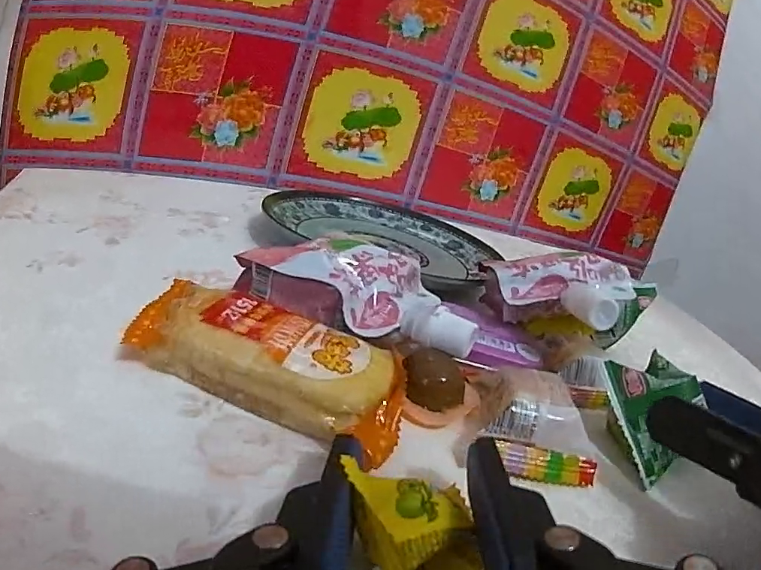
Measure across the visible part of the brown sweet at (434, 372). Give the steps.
Actual span ≈ 2.5 cm
Endpoints: (432, 348), (438, 412)
Span in the image = √((438 - 432)² + (412 - 348)²) = 64 px
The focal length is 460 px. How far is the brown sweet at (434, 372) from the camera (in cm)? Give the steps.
Distance = focal length · actual span / span in the image = 460 · 2.5 / 64 = 18.0 cm
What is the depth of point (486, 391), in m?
0.176
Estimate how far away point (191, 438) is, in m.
0.120
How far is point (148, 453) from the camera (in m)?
0.109
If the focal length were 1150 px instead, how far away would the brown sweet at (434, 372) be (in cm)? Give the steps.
Distance = focal length · actual span / span in the image = 1150 · 2.5 / 64 = 44.9 cm
